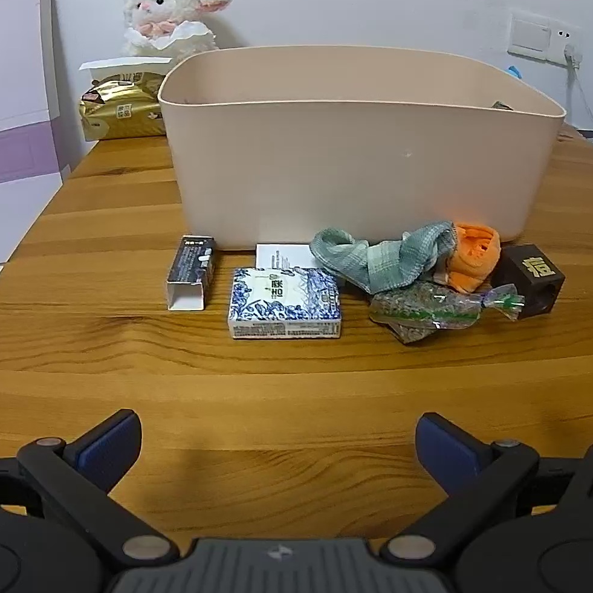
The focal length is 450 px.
Give an estimate of the overall length of the blue-and-white patterned box. (in inches) Tell me briefly.
Looks like 2.5 in.

how far between the plush lamb at (166, 2) and the orange cloth at (476, 255)
(in inches) Tell me briefly.
It comes to 21.6 in.

Camera-wise, the blue-and-white patterned box or the plush lamb, which is closer? Tell me briefly.
The blue-and-white patterned box.

Tell me how far into the scene the green cloth at (392, 264) sits, measured from the camera. (in inches) Tell me briefly.
About 10.0 in.

